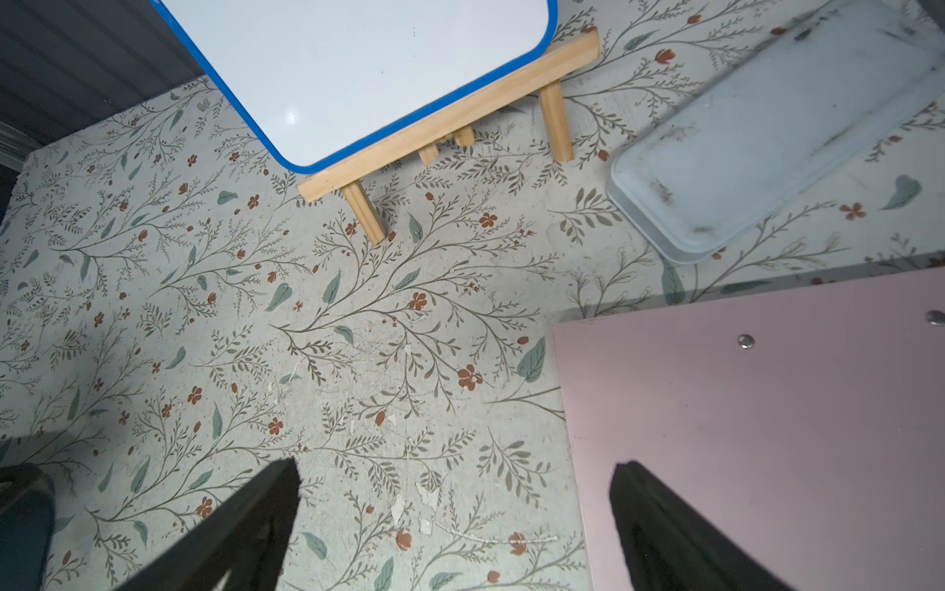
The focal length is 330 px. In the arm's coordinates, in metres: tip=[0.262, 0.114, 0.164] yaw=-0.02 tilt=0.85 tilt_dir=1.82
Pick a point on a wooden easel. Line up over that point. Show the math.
Wooden easel: pixel (572, 54)
Where the gripper would land: (521, 443)
Gap right in the image ≈ 0.054 m
Gap up in the image ≈ 0.219 m
Image right, in the arm's axes = (cos(yaw), sin(yaw)) = (cos(-0.02), sin(-0.02)) = (1.000, -0.020)
Image up, in the arm's axes = (-sin(yaw), cos(yaw)) = (0.020, 1.000)
Move = gap right * image right + gap up * image up = 0.054 * (1.000, -0.020) + 0.219 * (0.020, 1.000) = (0.058, 0.218) m
Target = tip + move = (0.262, 0.114) + (0.058, 0.218) = (0.320, 0.332) m
Length of the move = sqrt(0.058^2 + 0.218^2) = 0.226 m
Lined up before moving (within 0.02 m)? 0.226 >= 0.02, so no
